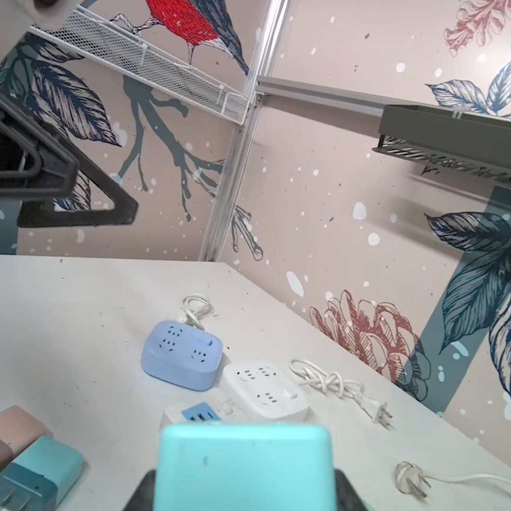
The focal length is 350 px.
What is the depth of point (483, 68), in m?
0.56
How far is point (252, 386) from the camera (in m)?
0.43
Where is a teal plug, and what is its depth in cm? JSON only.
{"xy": [34, 482], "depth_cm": 25.0}
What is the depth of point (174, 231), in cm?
88.8
